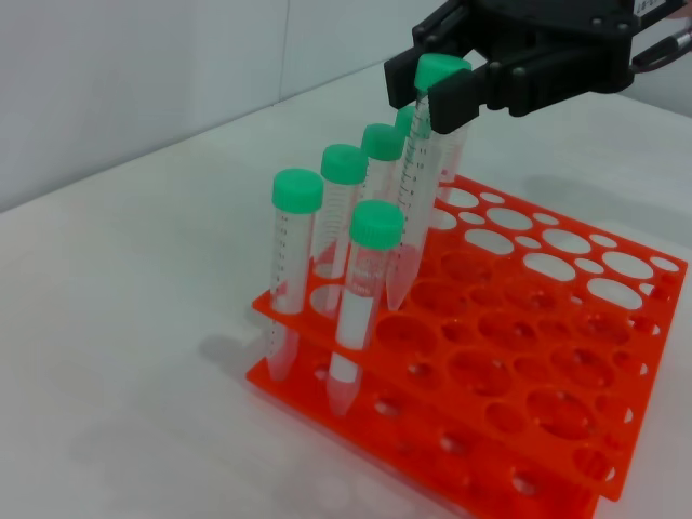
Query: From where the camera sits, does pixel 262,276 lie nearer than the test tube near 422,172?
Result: nope
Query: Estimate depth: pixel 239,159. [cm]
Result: roughly 53 centimetres
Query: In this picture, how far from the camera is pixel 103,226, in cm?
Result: roughly 42 centimetres
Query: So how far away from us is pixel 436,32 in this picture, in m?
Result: roughly 0.29 metres
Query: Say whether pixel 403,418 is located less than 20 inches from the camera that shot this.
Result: yep
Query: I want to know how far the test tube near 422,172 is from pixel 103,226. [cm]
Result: roughly 23 centimetres
